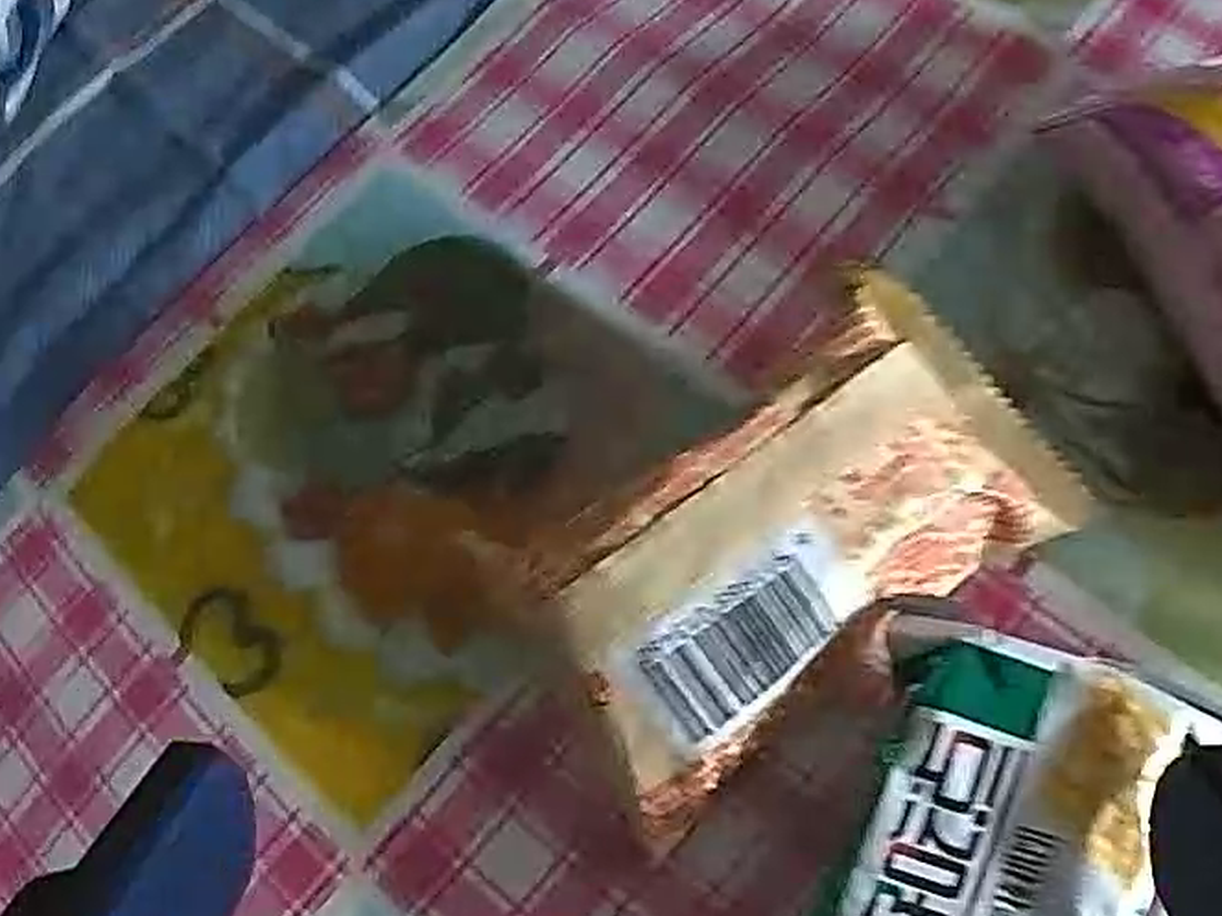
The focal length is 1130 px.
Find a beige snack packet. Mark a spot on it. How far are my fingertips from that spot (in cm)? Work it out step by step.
Where the fingertips would meet: pixel (691, 733), depth ≈ 13.1 cm
Beige snack packet: pixel (878, 474), depth ≈ 18.7 cm
Ahead = object depth - fingertip depth = 18.7 - 13.1 = 5.6 cm
Right of the fingertips ≈ 3.1 cm
Down from the fingertips ≈ -2.9 cm
Distance = √(ahead² + right² + down²) = √(5.6² + 3.1² + (-2.9)²) = 7.0 cm
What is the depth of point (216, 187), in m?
0.279
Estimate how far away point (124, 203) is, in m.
0.281
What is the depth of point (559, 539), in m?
0.190
